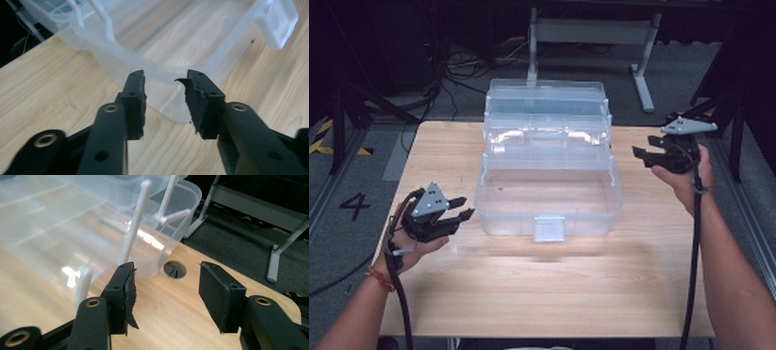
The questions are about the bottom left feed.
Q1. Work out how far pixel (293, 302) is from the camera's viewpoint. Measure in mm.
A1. ~318 mm

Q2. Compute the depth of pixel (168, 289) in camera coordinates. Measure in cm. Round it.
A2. ~30 cm

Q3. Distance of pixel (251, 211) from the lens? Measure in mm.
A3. ~1361 mm

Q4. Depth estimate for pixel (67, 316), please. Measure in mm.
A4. ~244 mm

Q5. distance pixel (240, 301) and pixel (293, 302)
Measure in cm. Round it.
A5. ~35 cm

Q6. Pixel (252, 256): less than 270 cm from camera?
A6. yes

